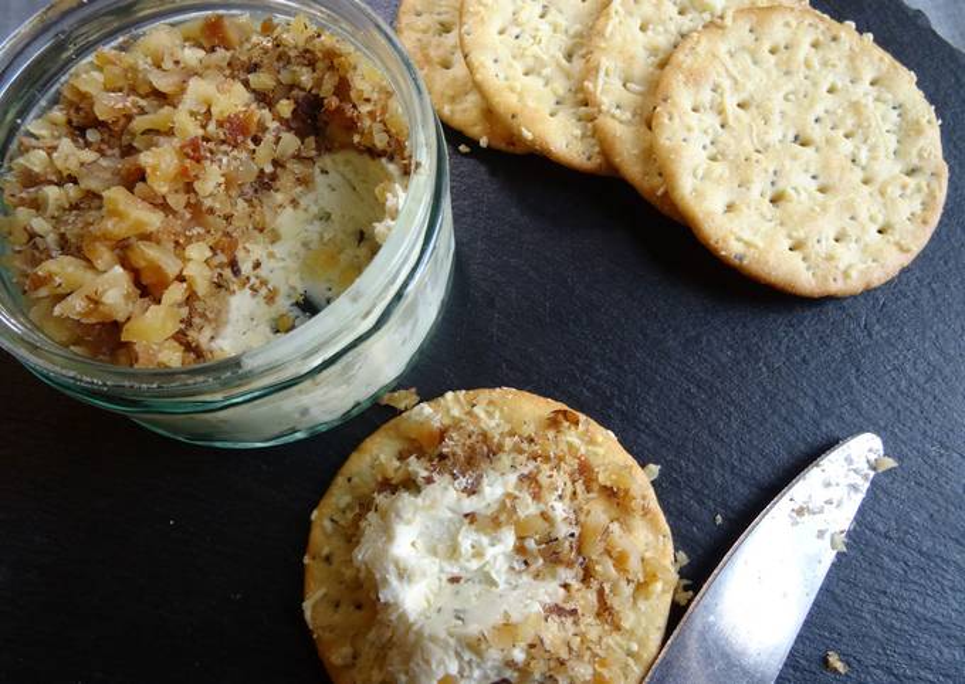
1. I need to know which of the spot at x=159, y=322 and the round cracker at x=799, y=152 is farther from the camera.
round cracker at x=799, y=152
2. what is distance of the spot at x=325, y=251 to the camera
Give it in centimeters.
25.6
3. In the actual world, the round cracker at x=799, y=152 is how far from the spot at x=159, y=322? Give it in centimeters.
13.4
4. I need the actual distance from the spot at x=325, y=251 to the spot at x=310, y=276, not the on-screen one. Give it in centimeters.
0.5
